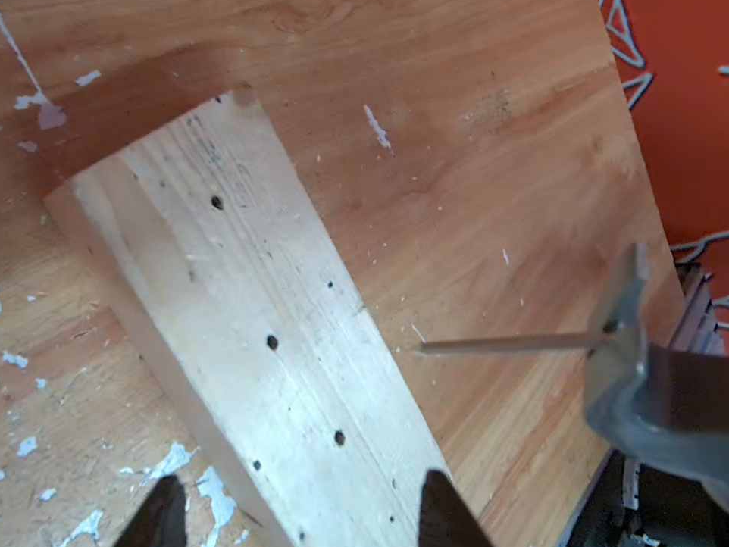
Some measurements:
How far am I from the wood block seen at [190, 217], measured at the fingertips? 10.0 centimeters
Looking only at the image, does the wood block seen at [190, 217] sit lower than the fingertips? no
